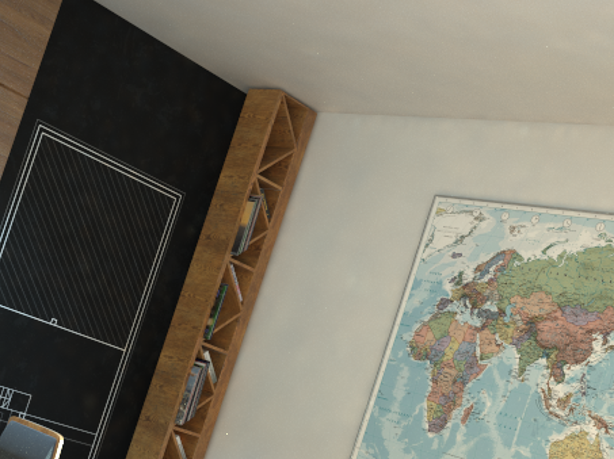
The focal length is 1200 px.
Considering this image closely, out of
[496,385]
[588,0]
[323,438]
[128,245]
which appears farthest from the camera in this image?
[128,245]

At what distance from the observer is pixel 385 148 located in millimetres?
8294

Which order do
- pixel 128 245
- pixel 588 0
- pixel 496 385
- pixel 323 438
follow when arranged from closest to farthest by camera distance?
1. pixel 588 0
2. pixel 496 385
3. pixel 323 438
4. pixel 128 245

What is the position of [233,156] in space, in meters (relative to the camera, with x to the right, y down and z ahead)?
(-0.52, -0.51, 8.56)

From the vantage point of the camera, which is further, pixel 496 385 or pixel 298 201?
pixel 298 201

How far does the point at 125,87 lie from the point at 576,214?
306 cm

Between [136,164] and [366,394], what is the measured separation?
2239mm

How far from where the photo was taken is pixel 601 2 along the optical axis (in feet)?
18.6

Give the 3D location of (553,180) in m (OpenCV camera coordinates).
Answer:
(1.45, -0.28, 7.36)

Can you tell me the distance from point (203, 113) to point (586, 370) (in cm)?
336

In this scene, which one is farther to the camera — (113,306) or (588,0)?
(113,306)

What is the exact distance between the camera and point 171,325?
8.39 metres

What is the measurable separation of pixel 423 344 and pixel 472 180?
108 centimetres

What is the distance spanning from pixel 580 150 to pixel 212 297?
2590 mm

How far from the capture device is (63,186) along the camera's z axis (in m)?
7.83

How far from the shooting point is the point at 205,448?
8345mm

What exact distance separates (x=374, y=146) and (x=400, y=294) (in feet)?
3.77

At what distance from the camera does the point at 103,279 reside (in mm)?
8148

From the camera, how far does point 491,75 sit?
23.0ft

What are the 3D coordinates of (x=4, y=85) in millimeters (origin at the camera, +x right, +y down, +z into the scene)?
(-1854, -884, 7331)

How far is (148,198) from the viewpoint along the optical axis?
836 centimetres

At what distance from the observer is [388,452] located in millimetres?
7395
